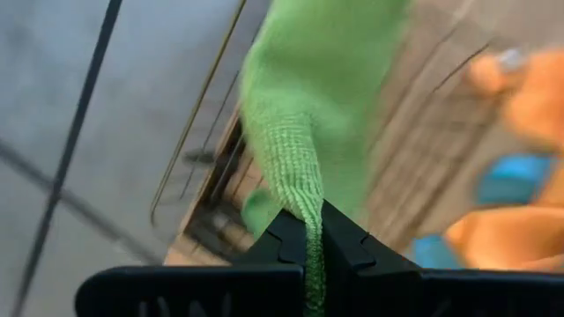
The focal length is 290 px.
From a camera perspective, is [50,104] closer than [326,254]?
No

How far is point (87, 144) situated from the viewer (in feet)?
4.786

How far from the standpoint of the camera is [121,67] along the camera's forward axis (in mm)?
1377

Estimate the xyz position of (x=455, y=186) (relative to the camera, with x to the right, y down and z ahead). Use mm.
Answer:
(191, 28, 318)

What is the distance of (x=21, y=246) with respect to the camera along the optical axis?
1630 mm

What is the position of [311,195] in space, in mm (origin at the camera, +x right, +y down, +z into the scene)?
(9, 11, 91)

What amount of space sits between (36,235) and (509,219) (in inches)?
83.42

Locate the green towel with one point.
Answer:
(307,105)

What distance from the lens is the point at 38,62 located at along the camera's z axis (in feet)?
4.955

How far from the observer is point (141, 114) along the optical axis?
1.364m

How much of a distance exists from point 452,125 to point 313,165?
0.279 m

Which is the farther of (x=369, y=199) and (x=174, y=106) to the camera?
(x=174, y=106)

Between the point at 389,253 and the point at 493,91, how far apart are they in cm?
31.6

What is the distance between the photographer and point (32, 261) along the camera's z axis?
63.70 inches

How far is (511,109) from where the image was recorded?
0.290 metres

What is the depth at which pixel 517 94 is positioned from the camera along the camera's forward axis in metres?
0.286

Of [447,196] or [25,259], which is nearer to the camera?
[447,196]

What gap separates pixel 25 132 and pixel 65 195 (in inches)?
16.99
